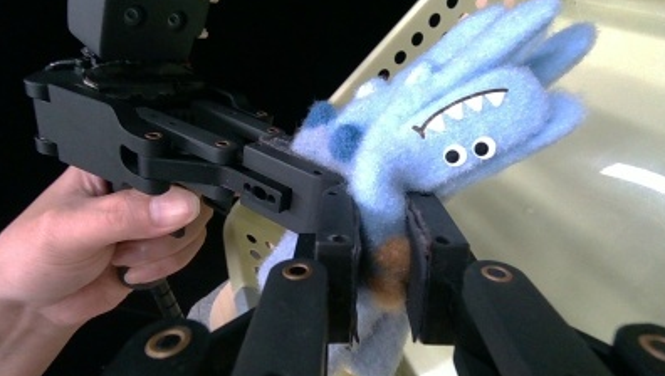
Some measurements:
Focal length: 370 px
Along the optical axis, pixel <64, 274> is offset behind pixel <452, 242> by 0.092 m.
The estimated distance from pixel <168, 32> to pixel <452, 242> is 0.159 m.
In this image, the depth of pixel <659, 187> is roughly 0.167 m.
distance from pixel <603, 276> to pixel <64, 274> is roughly 0.246 m
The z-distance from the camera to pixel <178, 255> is 0.197 m.
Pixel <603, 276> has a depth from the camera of 0.166 m.
